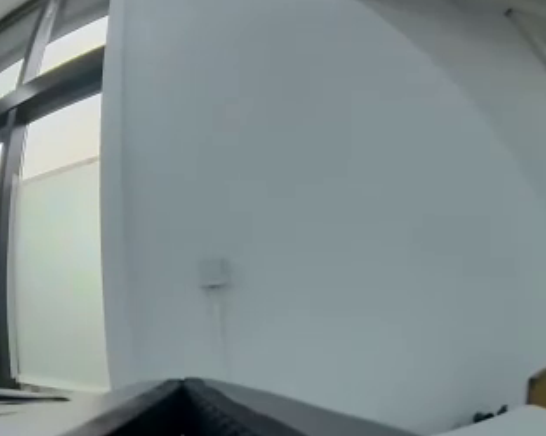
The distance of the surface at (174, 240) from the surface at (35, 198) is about 42.5 inches.
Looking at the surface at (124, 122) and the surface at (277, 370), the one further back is the surface at (124, 122).
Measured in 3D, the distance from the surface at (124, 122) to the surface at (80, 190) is 21.1 inches.
